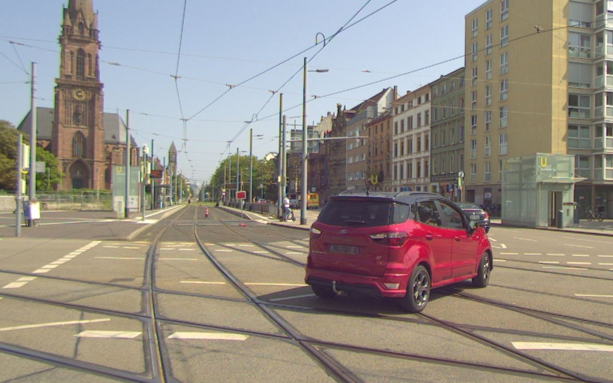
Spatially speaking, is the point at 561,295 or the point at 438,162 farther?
the point at 438,162

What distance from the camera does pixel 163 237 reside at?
19023mm

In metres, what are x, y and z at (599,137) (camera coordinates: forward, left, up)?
(43.91, -26.60, 4.67)

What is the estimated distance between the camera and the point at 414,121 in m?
72.9

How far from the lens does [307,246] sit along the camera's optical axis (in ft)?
21.8

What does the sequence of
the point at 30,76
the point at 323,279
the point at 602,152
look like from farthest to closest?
the point at 602,152, the point at 30,76, the point at 323,279

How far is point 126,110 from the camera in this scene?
36444 millimetres

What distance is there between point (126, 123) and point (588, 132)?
1554 inches

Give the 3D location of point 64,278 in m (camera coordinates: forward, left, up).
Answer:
(9.67, 4.38, -1.52)

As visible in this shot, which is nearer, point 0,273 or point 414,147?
point 0,273

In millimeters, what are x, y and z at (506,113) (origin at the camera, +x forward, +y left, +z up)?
(50387, -20540, 7649)

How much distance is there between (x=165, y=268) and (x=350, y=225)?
5.88 meters

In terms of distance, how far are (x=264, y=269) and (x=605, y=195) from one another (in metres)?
45.7

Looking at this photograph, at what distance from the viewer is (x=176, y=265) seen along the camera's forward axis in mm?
11436

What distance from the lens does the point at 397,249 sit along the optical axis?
6591mm

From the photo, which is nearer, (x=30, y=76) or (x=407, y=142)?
(x=30, y=76)

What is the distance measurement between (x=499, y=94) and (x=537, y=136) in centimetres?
820

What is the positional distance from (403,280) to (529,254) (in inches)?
320

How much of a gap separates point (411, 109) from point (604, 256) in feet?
207

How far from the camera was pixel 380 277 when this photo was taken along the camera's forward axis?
618 centimetres

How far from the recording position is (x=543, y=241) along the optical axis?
16.6 m

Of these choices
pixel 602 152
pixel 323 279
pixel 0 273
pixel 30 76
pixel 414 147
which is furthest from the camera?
pixel 414 147

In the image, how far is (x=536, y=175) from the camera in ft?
95.4
